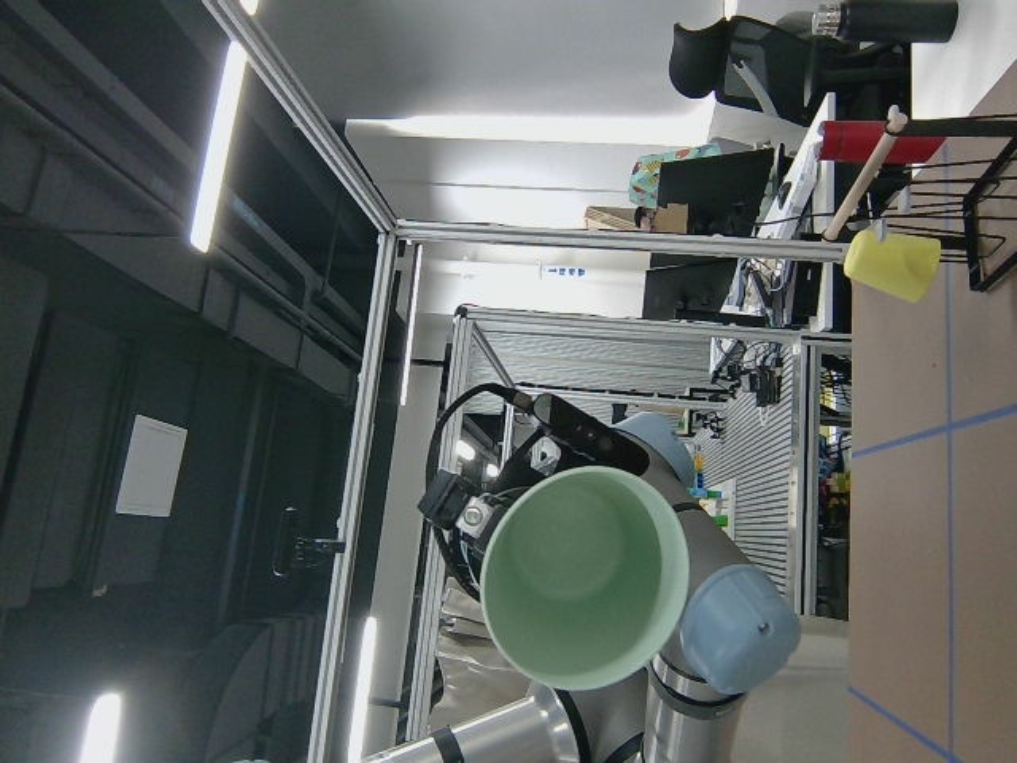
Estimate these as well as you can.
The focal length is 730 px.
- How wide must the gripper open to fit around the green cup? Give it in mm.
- Probably around 88 millimetres.
